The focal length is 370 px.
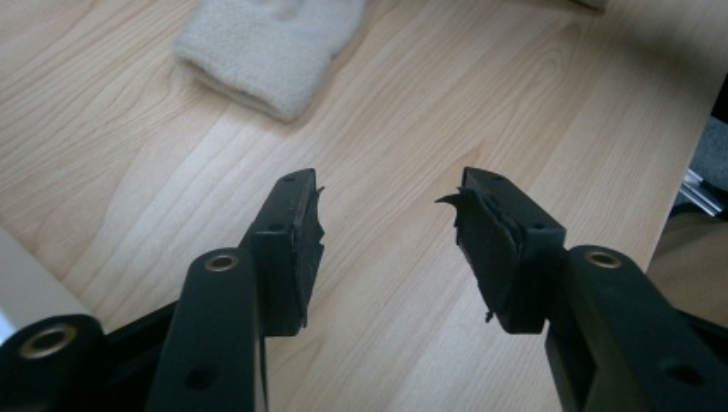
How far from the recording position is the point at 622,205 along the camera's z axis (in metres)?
0.23

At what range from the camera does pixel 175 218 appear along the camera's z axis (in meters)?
0.18

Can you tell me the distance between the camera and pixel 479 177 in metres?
0.10

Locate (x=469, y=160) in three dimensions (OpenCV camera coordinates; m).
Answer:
(0.063, -0.028, 0.224)

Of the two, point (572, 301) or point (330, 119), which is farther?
point (330, 119)

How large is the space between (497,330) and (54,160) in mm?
237

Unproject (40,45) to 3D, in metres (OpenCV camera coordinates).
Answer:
(-0.179, -0.089, 0.205)

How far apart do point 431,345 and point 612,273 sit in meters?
0.12

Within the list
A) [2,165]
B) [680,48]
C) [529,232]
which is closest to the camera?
[529,232]

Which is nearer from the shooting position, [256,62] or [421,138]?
[256,62]

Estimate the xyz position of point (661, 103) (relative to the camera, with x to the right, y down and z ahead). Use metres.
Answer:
(0.219, -0.076, 0.272)

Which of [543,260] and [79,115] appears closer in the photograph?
[543,260]

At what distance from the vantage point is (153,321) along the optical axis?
69mm

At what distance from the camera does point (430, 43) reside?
255 millimetres

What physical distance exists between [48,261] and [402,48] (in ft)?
0.75

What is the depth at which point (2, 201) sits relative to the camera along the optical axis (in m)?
0.17

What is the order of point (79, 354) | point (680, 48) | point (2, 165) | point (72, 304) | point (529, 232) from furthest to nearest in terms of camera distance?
point (680, 48) → point (2, 165) → point (72, 304) → point (529, 232) → point (79, 354)

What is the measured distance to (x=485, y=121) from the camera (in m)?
0.24

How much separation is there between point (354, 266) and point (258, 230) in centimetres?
11.3

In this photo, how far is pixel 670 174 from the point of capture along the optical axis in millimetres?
248

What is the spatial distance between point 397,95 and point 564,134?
0.374 feet

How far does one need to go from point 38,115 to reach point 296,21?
0.15 meters

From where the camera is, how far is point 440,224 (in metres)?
0.21
